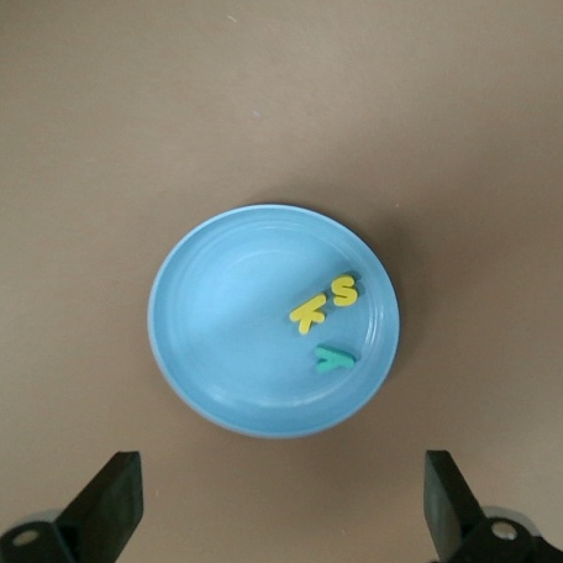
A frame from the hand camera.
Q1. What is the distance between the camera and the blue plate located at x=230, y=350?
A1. About 405 mm.

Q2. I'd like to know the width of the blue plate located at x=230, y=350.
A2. About 197 mm.

